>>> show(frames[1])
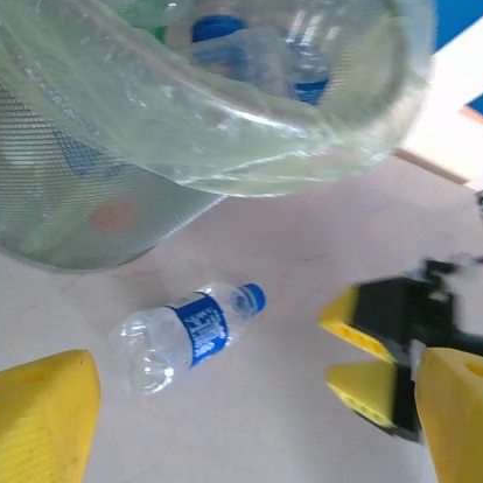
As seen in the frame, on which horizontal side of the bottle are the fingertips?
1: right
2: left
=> 1
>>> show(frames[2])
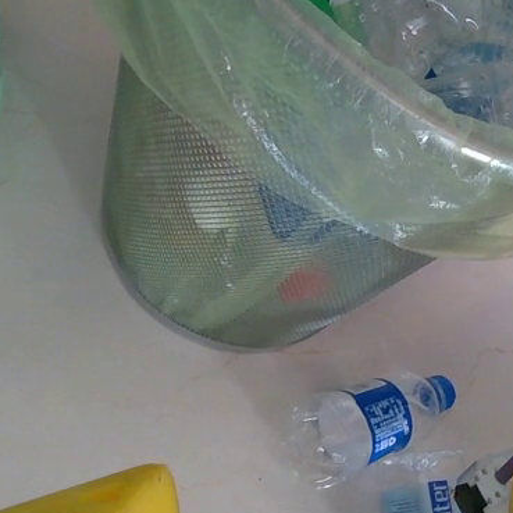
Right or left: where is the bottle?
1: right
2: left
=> 1
